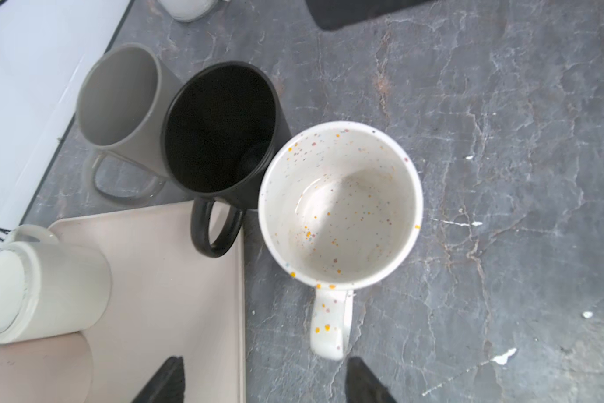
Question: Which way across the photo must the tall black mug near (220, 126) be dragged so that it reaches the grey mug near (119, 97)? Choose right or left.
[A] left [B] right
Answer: [A]

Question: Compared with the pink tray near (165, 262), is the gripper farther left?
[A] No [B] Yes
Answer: [A]

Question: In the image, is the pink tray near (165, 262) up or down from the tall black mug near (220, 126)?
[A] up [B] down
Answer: [B]

